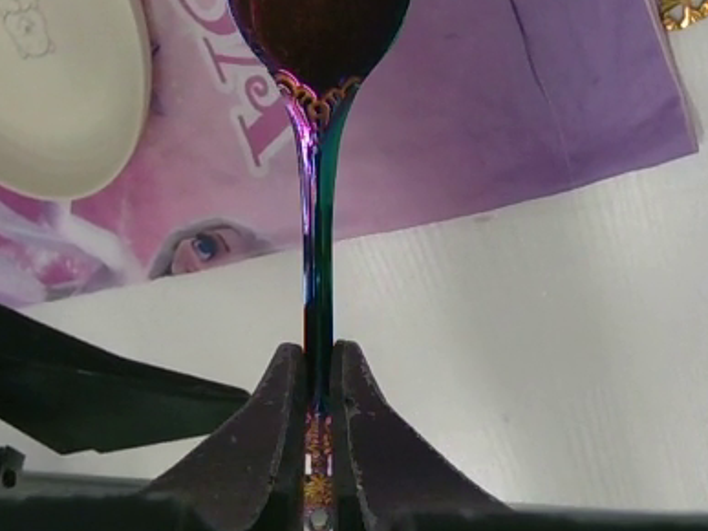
checking depth order, point (611, 475) or point (696, 303) nearer the camera?
Answer: point (696, 303)
the depth at point (632, 176) in cm?
Answer: 29.0cm
Estimate depth: point (366, 22). Report lengths in cm.
Answer: 12.5cm
What's the camera's distance to point (666, 376) in cm?
Answer: 32.8cm
How distant is point (696, 303) from point (632, 176) in cm?
Answer: 6.3cm
